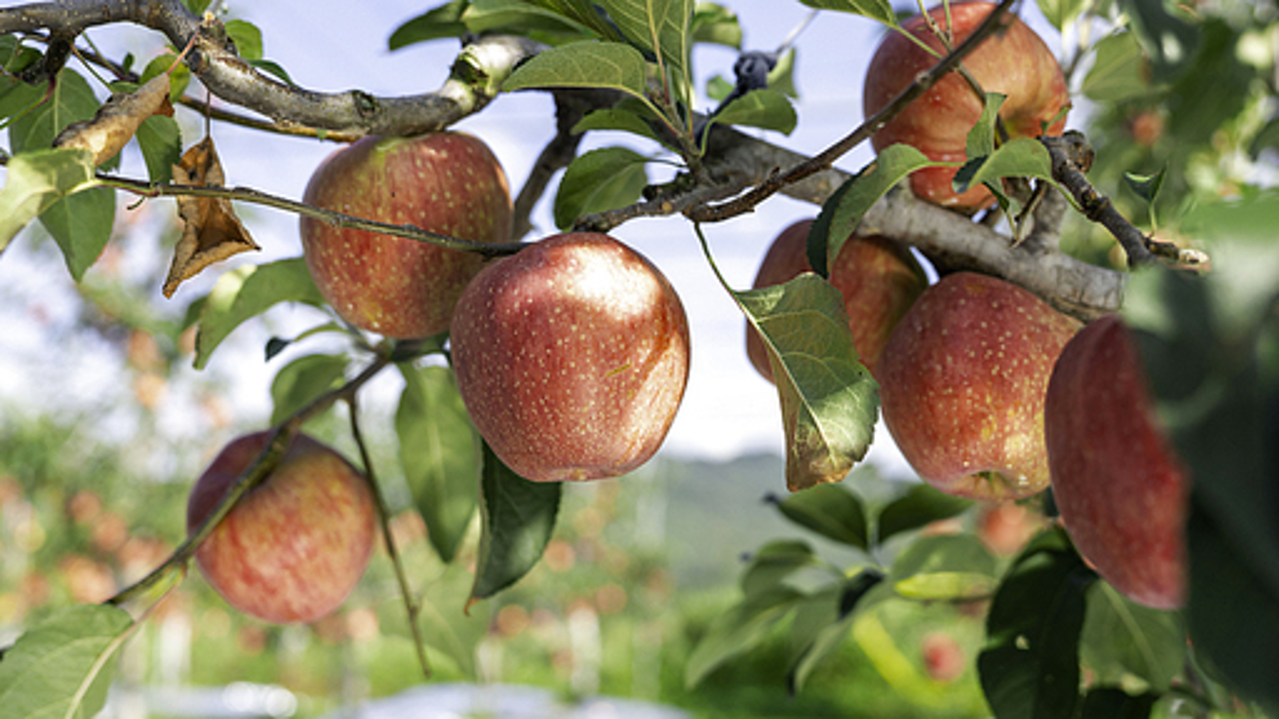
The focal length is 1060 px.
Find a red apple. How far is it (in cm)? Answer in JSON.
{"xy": [1117, 468], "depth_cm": 30.5}
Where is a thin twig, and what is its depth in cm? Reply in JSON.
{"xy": [313, 213], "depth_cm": 35.5}
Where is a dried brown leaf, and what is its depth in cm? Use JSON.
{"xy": [203, 218], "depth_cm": 39.4}
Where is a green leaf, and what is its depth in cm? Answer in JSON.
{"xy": [815, 378], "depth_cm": 37.5}
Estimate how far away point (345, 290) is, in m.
0.481
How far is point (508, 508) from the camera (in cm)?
48.6
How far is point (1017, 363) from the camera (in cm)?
44.9
